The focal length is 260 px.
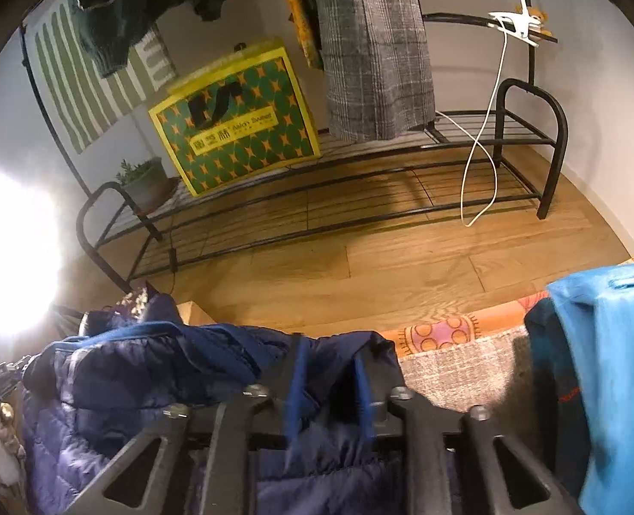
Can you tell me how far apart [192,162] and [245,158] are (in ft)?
0.430

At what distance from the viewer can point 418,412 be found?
6.6cm

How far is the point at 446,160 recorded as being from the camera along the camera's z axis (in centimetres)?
85.6

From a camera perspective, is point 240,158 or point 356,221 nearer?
point 240,158

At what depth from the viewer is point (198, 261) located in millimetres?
823

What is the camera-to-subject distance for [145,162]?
25.39 inches

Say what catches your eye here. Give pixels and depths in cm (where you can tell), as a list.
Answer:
- cover (455, 369): 15.1 cm
- bright blue garment (614, 360)
- yellow-green box (236, 121): 48.0 cm
- black rack (366, 180): 87.2 cm

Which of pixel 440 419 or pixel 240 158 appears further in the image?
pixel 240 158

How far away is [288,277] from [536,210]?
2.623 feet

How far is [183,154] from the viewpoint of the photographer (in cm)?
51.9

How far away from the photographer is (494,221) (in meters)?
0.635

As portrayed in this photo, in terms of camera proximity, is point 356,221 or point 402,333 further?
point 356,221

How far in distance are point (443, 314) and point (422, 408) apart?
50.9 cm

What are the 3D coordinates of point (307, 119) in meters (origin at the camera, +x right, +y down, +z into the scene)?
(-0.020, -0.288, 0.499)

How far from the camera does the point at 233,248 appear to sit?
789mm

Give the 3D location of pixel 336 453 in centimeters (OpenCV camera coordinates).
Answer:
(1.0, 10.3, 11.2)

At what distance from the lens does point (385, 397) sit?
0.077 m

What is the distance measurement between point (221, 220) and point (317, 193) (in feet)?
1.218
